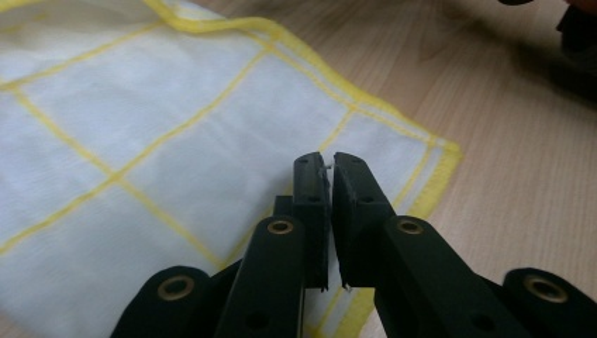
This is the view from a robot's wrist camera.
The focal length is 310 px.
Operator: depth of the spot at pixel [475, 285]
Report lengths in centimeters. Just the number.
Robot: 5.2
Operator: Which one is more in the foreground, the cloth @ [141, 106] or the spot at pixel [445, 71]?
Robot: cloth @ [141, 106]
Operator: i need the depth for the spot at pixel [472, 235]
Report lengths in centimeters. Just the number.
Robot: 12.1
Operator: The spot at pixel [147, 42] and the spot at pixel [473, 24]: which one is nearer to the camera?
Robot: spot at pixel [147, 42]
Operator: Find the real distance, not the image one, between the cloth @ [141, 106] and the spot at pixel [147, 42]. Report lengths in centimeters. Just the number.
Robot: 3.5
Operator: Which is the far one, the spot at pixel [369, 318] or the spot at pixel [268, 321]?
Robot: spot at pixel [369, 318]
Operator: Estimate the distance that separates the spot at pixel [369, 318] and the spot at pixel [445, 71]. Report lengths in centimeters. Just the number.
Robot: 13.3
